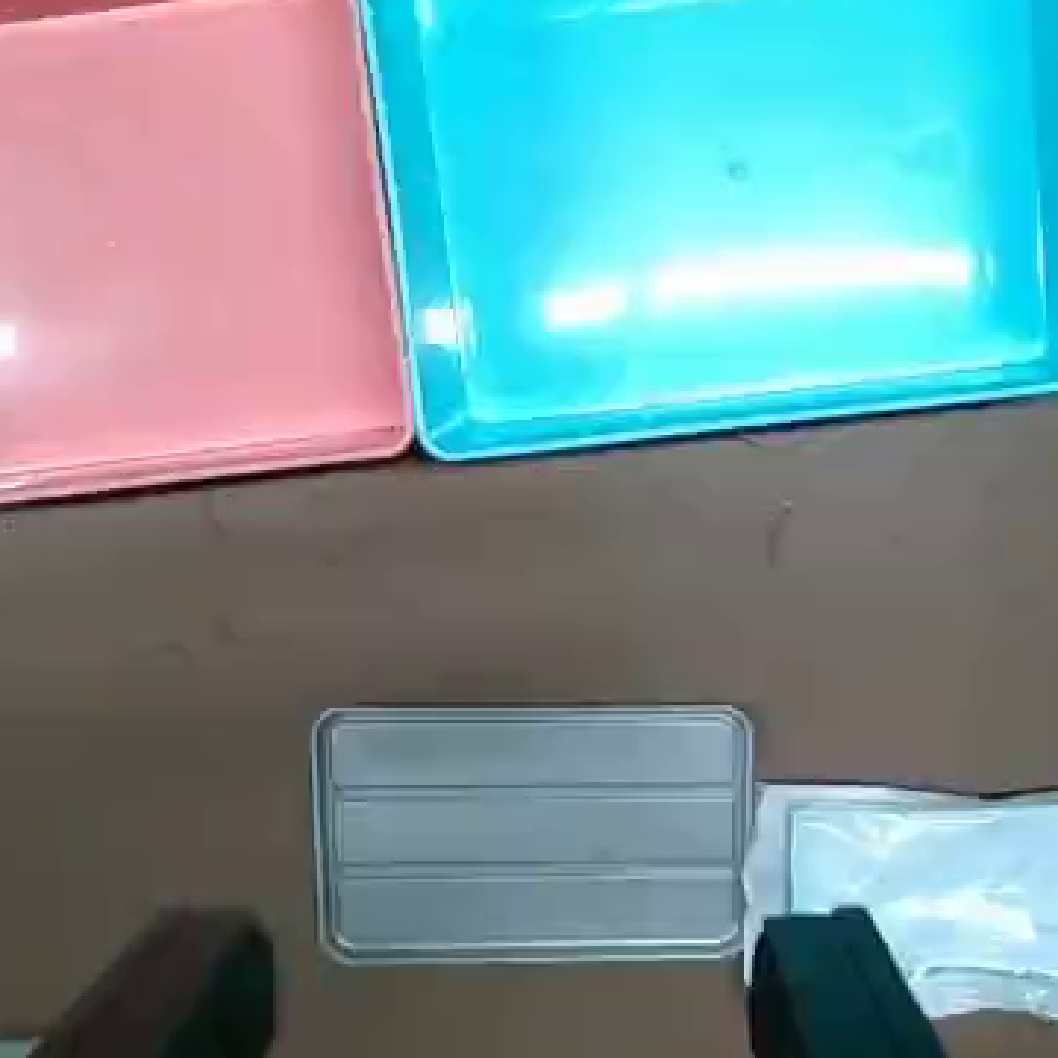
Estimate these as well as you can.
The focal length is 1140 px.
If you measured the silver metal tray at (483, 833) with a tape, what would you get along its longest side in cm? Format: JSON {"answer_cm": 23.5}
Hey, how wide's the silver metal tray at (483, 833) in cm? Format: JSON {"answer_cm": 14.3}
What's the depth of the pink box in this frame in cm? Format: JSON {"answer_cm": 57.0}
